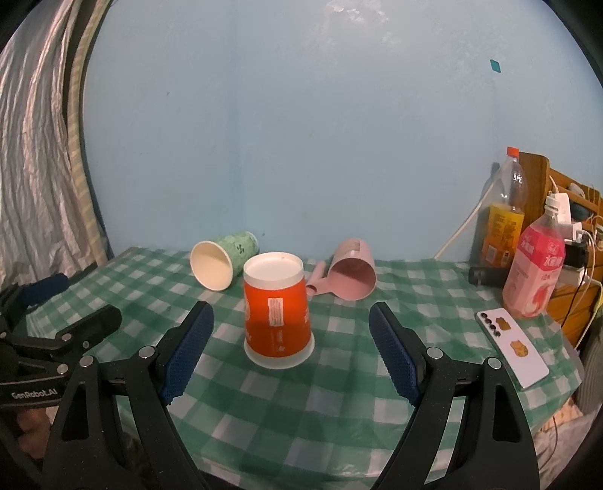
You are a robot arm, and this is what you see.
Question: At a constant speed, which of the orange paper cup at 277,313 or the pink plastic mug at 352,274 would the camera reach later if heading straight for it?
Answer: The pink plastic mug

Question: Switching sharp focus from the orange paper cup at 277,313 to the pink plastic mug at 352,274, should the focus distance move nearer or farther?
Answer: Farther

